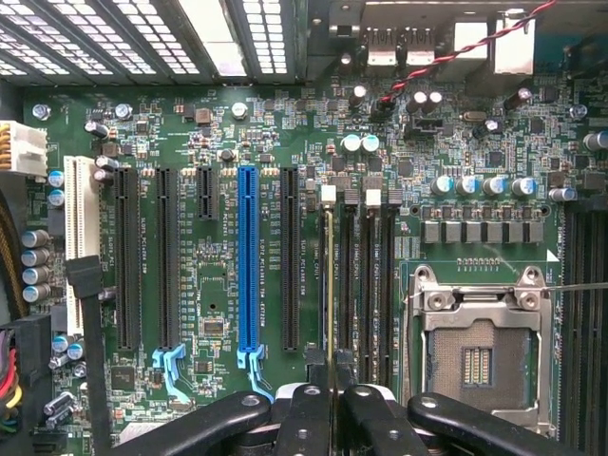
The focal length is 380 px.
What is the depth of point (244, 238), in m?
0.183
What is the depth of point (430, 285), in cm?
19.0
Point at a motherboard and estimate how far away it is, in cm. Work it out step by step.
Location: (267, 225)
Edges: (31, 272), (564, 251)
Apparent size = sqrt((564 - 31)**2 + (272 - 251)**2) = 533 px
Actual size ~ 27.0 cm
Distance from the camera = focal length * actual size / apparent size = 380 * 27.0 / 533 = 19.2 cm
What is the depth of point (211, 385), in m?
0.194
